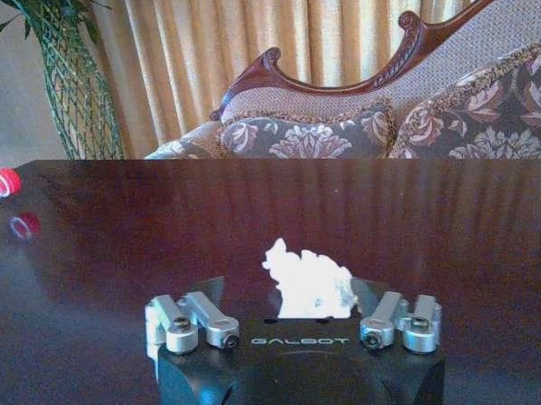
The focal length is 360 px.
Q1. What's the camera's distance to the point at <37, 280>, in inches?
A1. 11.7 in

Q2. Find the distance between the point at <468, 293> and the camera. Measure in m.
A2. 0.226 m

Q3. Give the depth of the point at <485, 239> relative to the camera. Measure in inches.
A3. 10.8 in

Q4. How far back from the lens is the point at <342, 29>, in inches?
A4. 75.3 in

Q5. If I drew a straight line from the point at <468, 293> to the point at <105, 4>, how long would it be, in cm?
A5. 262.4 cm

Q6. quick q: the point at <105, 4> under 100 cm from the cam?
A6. No

